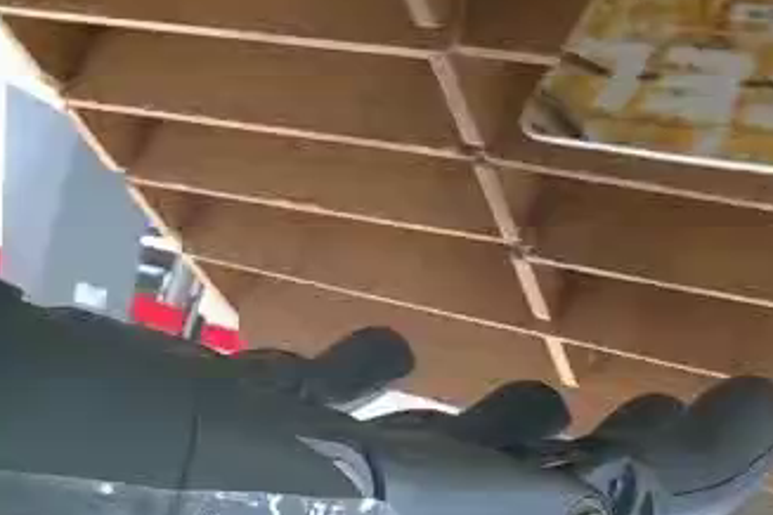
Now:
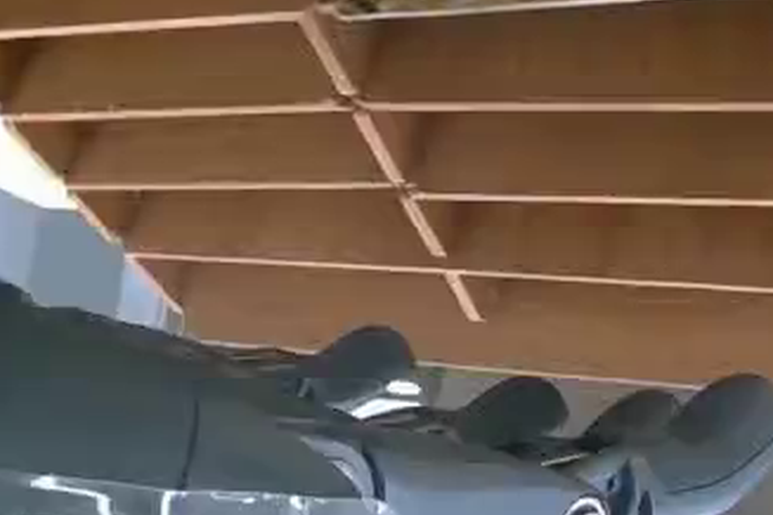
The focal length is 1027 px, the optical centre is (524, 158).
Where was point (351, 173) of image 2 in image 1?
[456, 221]
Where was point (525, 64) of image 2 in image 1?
hidden
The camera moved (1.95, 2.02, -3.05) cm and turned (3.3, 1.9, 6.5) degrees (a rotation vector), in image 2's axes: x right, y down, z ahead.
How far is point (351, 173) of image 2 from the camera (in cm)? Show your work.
Same point in image 1: (456, 221)
Lens distortion: small
Without the rotation = (456, 221) rotated by (-3.3, -1.9, -6.5) degrees = (432, 290)
Shift in y = 290 - 173 = 117 px
Pixels from centre = 290 - 158 = 132 px
Depth = (focal length * move down - pixels from centre * move ahead) / shift = (1027 * 2.02 - 132 * (-3.05)) / 117 = (2074.54 - (-402.6)) / 117 = 2477.14 / 117 = 21.2 cm
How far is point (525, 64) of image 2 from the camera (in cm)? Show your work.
Same point in image 1: hidden, so can't triangulate
Depth by eye: about 18.2 cm
